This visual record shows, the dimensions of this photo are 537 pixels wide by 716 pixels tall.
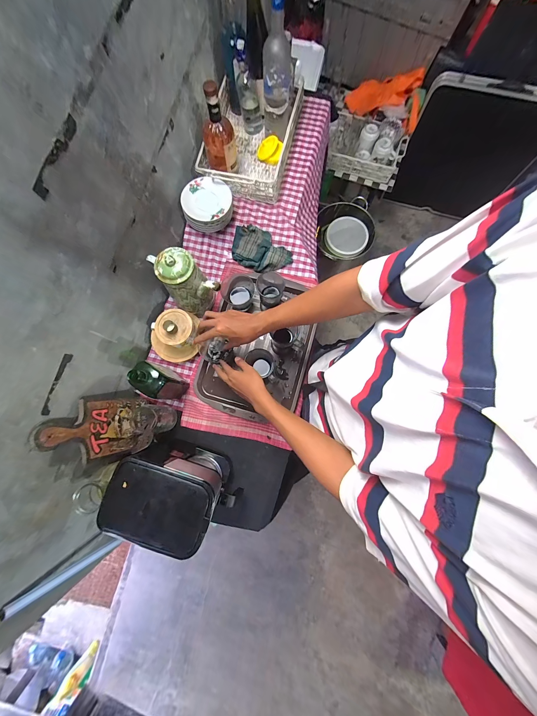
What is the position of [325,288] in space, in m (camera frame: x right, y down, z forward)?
(0.095, -0.116, 0.418)

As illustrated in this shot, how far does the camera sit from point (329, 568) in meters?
1.276

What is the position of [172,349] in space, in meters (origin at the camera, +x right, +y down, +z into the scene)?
(-0.285, -0.025, 0.740)

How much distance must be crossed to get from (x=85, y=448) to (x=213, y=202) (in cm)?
74.2

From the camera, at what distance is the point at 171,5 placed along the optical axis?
55.7 cm

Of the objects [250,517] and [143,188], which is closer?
[143,188]

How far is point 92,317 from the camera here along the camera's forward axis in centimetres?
55.5

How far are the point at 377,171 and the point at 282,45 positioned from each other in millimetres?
799

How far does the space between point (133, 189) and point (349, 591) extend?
1858 millimetres

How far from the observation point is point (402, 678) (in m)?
1.206

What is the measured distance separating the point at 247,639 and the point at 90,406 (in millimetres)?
1473

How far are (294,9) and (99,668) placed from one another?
356.1 centimetres

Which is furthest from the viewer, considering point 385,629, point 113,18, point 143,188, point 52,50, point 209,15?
point 385,629

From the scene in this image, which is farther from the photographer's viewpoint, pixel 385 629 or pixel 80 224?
pixel 385 629

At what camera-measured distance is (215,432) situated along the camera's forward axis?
72.9cm

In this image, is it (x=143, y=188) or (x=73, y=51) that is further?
(x=143, y=188)

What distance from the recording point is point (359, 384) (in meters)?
0.340

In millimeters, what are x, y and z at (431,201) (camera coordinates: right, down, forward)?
(1109, -1061, 1700)

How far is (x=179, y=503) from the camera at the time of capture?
0.458 m

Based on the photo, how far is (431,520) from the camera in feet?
0.733

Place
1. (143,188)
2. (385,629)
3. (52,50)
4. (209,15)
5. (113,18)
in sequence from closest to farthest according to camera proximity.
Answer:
(52,50)
(113,18)
(143,188)
(209,15)
(385,629)

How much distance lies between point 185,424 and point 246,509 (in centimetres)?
29.1

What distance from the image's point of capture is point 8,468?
445mm
